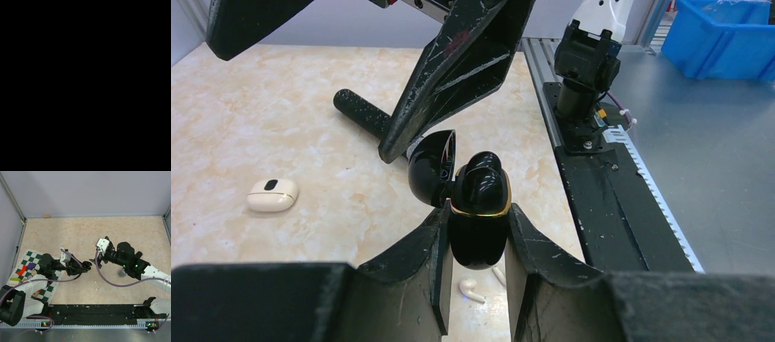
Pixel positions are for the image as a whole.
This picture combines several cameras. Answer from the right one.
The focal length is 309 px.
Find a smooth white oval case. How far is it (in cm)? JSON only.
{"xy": [272, 194], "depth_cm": 36.6}
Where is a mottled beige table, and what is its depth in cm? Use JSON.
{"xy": [279, 142], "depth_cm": 46.1}
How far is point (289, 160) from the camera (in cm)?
43.9
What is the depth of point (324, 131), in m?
0.484
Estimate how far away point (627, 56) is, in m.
0.715
